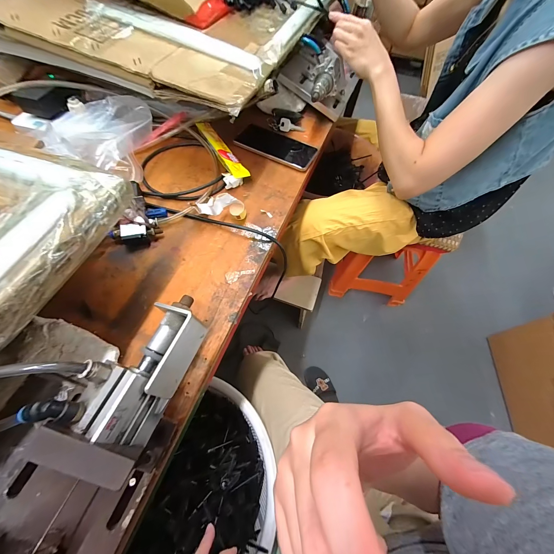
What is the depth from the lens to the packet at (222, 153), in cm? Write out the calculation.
Edge pixels: (197, 123), (243, 178)
True size across the view ≈ 14.1 cm
Apparent size = √((243 - 197)² + (178 - 123)²) = 72 px
Focal length ≈ 240 px
Depth = focal length × true size / apparent size = 240 × 14.1 / 72 = 47.0 cm
